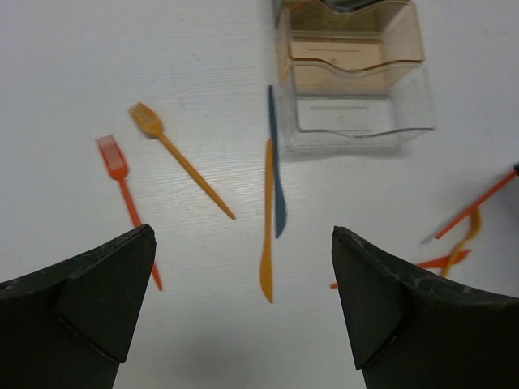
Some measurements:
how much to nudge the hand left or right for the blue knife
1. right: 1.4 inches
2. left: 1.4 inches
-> 1.
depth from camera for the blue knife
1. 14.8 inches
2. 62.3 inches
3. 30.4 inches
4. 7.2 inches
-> 1.
